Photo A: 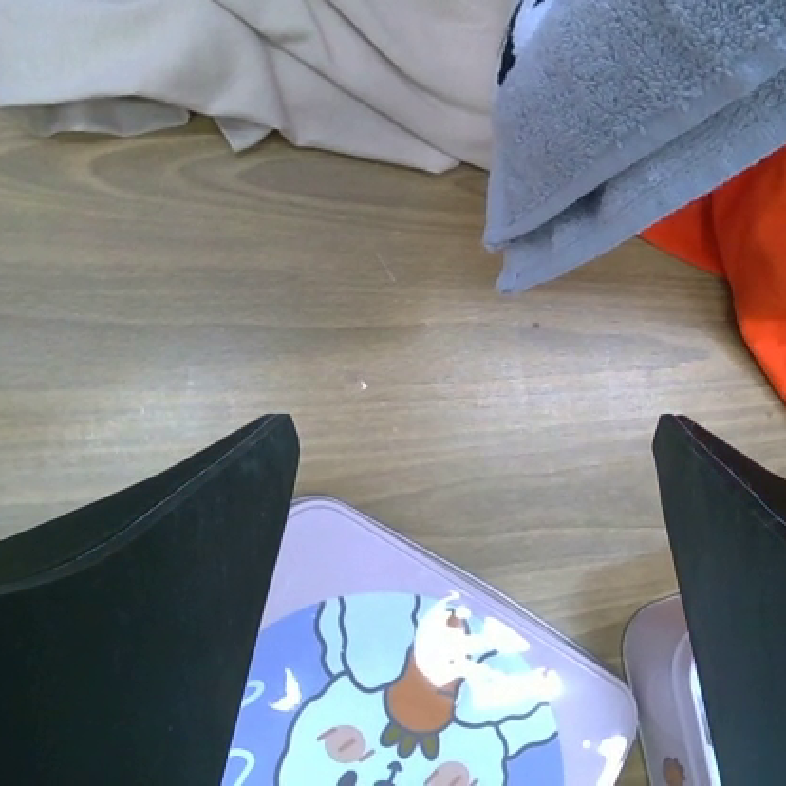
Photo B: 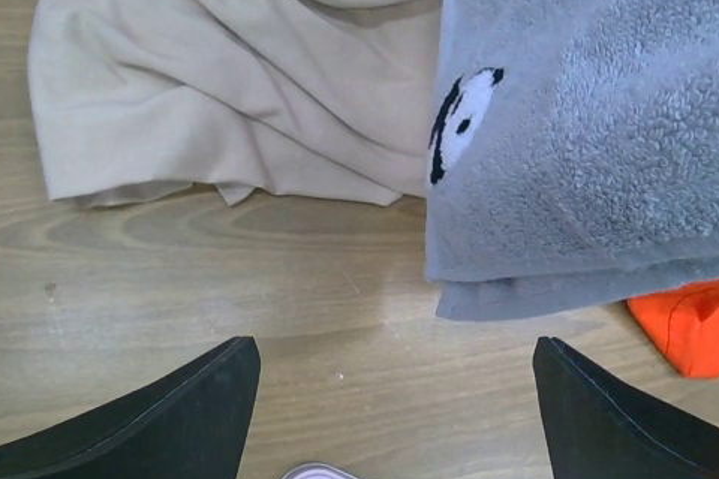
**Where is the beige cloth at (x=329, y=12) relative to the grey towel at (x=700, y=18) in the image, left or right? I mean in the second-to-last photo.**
left

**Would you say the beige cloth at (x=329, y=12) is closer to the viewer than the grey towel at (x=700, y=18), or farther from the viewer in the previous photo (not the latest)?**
farther

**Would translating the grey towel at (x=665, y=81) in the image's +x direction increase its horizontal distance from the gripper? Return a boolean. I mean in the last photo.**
true

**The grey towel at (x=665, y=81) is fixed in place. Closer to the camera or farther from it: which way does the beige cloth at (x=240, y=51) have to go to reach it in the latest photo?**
closer

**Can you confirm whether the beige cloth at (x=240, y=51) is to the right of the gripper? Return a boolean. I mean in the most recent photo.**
false

